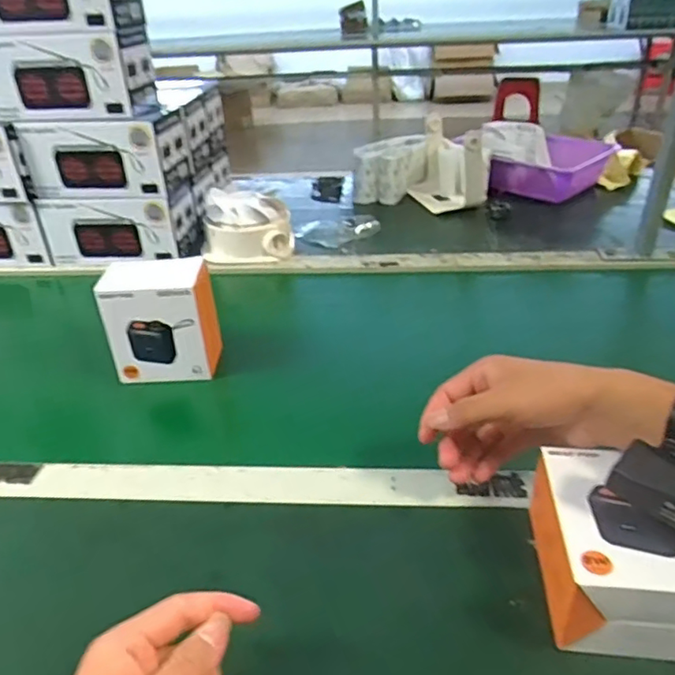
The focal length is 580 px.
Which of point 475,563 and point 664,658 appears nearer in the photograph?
point 664,658

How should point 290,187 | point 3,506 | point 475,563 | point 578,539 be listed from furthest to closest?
point 290,187, point 3,506, point 475,563, point 578,539

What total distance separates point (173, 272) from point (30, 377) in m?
0.479

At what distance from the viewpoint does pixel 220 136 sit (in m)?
1.013

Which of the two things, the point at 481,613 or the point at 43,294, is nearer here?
the point at 481,613

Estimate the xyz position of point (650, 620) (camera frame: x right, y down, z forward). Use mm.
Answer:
(174, 158, 326)

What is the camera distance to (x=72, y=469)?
0.499 metres

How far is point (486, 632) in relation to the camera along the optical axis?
14.14 inches

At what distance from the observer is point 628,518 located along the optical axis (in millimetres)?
346

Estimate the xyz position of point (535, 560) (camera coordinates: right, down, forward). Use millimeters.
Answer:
(135, 152, 399)

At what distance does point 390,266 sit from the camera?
2.686ft

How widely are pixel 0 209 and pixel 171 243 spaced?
9.46 inches

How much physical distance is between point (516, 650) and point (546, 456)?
0.405ft

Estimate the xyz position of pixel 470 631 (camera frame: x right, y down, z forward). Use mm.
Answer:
(82, 181, 360)

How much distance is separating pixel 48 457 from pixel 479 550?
2.530 feet

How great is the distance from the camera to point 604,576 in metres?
0.320

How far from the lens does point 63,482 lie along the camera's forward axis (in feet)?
1.592

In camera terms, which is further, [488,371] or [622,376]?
[488,371]

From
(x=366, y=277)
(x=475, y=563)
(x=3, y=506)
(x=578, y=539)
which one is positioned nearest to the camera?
(x=578, y=539)

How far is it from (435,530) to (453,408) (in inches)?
3.59

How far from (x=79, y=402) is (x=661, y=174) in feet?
2.919

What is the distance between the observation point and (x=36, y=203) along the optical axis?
0.810 m

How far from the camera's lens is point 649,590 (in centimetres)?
31.2
